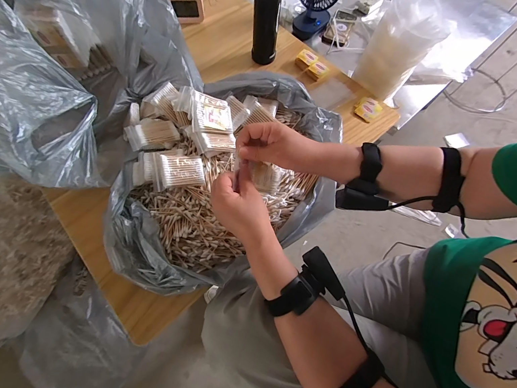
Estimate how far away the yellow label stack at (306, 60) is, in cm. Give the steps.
Endpoints: (297, 66), (313, 53)
Actual span ≈ 5.7 cm
Span in pixels = sqrt((313 - 297)^2 + (66 - 53)^2) = 21 px
Focal length ≈ 240 px
Depth = focal length * actual span / span in pixels = 240 * 5.7 / 21 = 65.1 cm
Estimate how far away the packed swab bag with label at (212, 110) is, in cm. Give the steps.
Endpoints: (196, 91), (196, 132)
Actual span ≈ 7.9 cm
Span in pixels = 132 - 91 = 41 px
Depth = focal length * actual span / span in pixels = 240 * 7.9 / 41 = 46.2 cm
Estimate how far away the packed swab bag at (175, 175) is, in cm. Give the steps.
Endpoints: (152, 176), (204, 176)
Actual span ≈ 9.4 cm
Span in pixels = 204 - 152 = 52 px
Depth = focal length * actual span / span in pixels = 240 * 9.4 / 52 = 43.4 cm
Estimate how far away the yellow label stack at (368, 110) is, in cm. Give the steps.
Endpoints: (359, 101), (377, 116)
Actual span ≈ 6.2 cm
Span in pixels = sqrt((377 - 359)^2 + (116 - 101)^2) = 23 px
Depth = focal length * actual span / span in pixels = 240 * 6.2 / 23 = 64.7 cm
